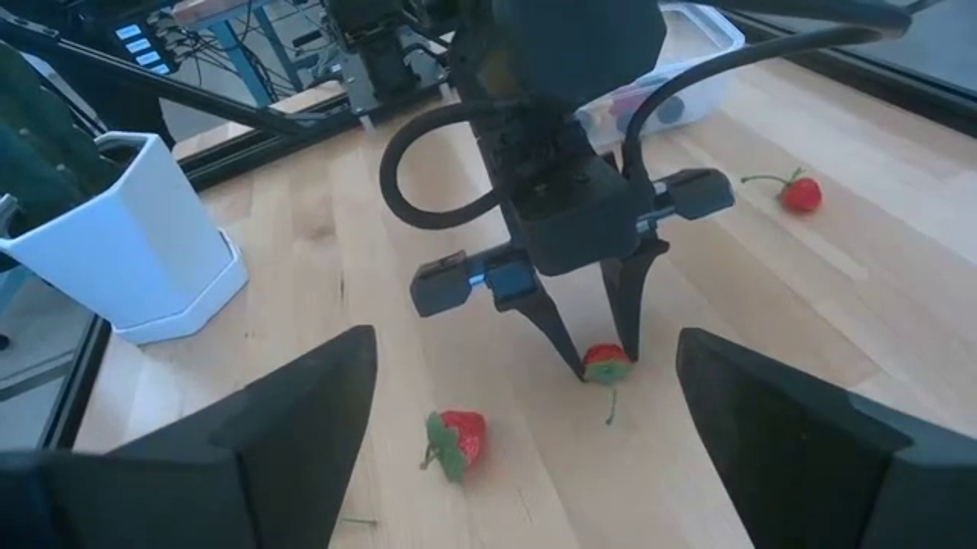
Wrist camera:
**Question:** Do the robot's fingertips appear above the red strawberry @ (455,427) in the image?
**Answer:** Yes.

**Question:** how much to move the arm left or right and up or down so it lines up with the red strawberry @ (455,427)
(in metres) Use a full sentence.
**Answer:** Pointing the fingers straight at the red strawberry @ (455,427) calls for a shift of 0.029 metres left and 0.121 metres down.

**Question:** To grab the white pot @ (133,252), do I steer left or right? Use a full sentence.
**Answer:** Horizontally, the white pot @ (133,252) is offset from the gripper to the left.

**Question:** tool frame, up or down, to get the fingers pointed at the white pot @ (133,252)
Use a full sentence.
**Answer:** In the end effector's frame, the vertical direction toward the white pot @ (133,252) is down.

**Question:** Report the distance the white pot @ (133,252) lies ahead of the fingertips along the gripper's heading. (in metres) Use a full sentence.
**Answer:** Along where the gripper points, the separation between its tips and the white pot @ (133,252) is 0.254 metres.

